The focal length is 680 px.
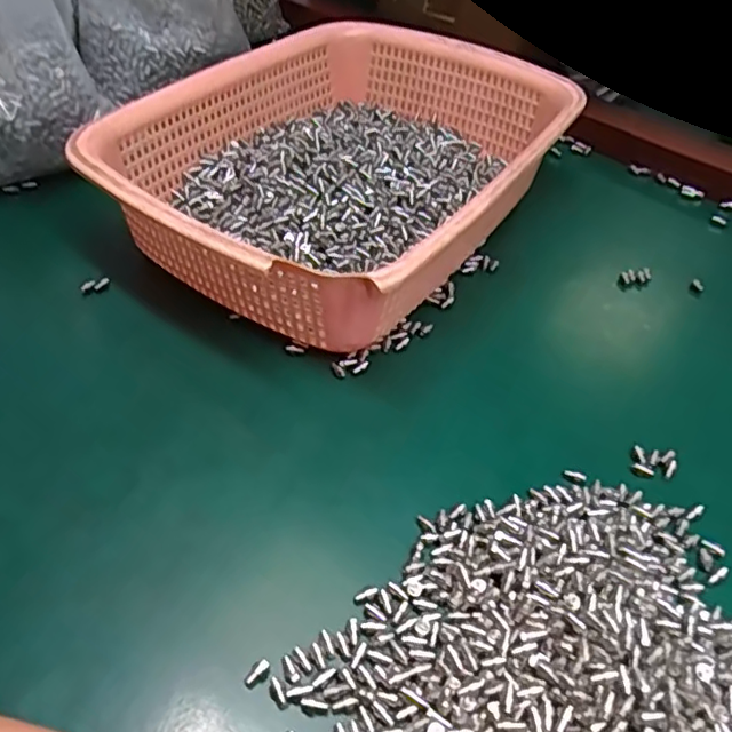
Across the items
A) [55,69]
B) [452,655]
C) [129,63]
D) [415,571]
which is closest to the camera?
[452,655]

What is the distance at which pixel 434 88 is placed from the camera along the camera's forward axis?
1.707ft

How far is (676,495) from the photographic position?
31.6 cm

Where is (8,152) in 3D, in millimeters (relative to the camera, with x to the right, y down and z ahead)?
(-219, -131, 415)

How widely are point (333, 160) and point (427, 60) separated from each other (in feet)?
0.458

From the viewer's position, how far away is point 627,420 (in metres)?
0.356

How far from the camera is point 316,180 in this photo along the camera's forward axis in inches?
16.61

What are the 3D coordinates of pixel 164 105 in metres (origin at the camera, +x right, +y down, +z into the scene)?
(-0.122, -0.157, 0.407)

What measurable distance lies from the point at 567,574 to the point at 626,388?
136mm

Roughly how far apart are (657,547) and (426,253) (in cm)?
16.6

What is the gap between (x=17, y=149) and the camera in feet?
1.364

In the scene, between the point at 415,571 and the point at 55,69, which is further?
the point at 55,69

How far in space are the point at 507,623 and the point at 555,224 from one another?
0.996ft

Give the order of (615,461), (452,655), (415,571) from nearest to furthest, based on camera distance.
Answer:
(452,655) → (415,571) → (615,461)

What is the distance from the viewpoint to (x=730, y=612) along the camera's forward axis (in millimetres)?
276

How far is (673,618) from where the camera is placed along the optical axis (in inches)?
10.31

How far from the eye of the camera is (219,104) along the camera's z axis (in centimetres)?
44.2

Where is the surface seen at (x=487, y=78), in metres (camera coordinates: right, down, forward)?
(0.089, -0.209, 0.491)

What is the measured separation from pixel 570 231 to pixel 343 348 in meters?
0.208

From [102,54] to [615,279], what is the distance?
1.300 feet

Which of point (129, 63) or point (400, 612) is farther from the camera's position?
point (129, 63)

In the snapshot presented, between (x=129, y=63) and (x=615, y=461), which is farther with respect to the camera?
(x=129, y=63)

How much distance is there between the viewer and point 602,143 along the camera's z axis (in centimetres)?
55.4
